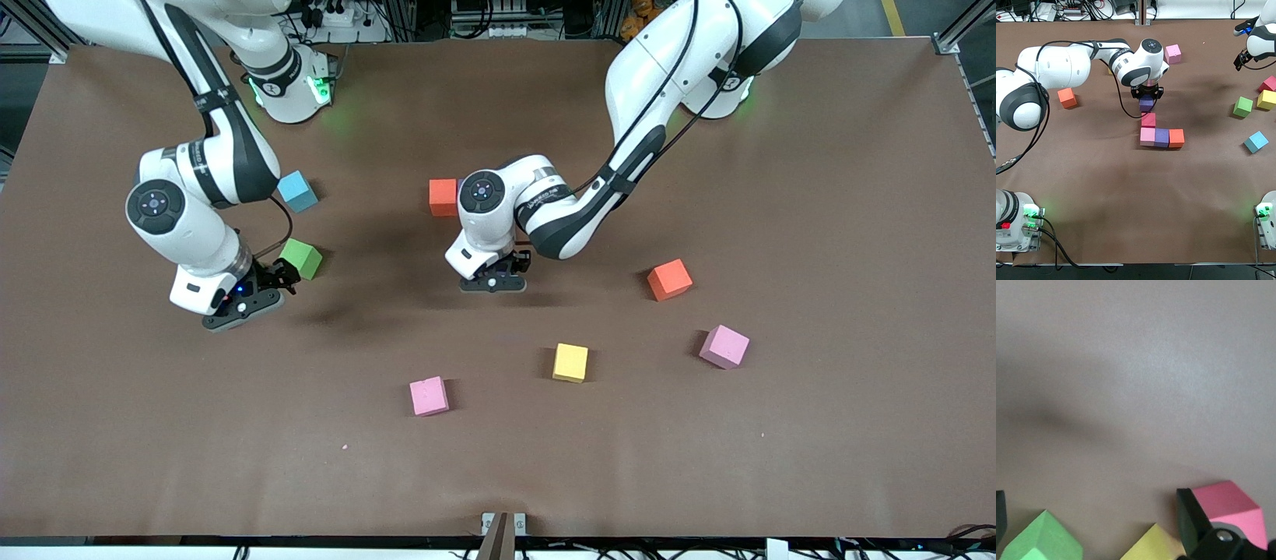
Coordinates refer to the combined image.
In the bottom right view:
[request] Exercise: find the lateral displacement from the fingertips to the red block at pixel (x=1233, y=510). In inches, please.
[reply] right 4.8
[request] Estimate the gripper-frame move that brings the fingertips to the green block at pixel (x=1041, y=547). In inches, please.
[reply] left 1.9 / down 3.6 / forward 3.1
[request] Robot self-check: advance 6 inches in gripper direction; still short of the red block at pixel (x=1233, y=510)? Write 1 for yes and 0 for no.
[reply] 0
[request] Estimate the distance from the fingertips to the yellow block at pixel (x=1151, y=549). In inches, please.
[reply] 6.3
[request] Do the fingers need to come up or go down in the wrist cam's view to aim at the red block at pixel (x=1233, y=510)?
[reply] down
